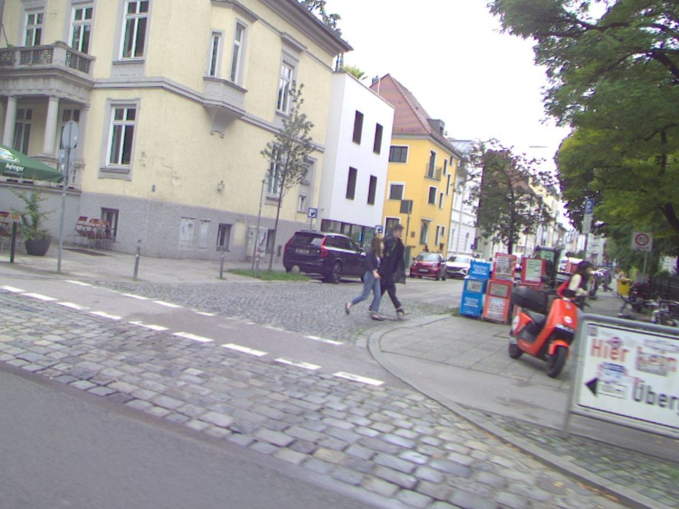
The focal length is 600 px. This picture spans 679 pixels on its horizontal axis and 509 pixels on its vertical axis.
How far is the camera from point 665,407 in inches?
202

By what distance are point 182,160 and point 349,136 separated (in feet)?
48.5

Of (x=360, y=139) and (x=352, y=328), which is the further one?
(x=360, y=139)

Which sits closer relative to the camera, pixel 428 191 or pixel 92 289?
pixel 92 289

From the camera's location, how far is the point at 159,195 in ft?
65.4

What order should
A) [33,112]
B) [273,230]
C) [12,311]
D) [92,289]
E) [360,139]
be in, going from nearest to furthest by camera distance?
1. [12,311]
2. [92,289]
3. [33,112]
4. [273,230]
5. [360,139]

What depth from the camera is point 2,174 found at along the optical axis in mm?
17503

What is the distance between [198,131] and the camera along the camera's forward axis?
844 inches

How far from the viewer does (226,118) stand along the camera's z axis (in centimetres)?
2257

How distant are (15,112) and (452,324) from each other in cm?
1698

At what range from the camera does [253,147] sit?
25.0 metres

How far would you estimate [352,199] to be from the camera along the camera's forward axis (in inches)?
1398

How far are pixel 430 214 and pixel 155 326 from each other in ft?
140

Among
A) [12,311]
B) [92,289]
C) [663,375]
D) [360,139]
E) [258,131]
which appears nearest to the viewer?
[663,375]

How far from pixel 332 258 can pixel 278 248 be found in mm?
6899

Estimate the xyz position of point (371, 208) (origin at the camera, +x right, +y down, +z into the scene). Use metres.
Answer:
(1.90, -2.83, 38.49)

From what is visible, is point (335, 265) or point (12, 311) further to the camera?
point (335, 265)

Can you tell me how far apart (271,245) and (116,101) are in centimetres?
1000

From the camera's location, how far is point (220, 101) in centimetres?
2163

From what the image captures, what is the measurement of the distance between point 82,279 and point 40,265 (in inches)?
75.1

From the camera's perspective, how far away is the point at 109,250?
1962 centimetres

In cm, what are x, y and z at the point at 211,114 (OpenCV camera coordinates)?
(-478, -505, 2197)

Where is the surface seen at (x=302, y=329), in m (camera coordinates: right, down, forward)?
(-0.60, 1.14, 9.54)
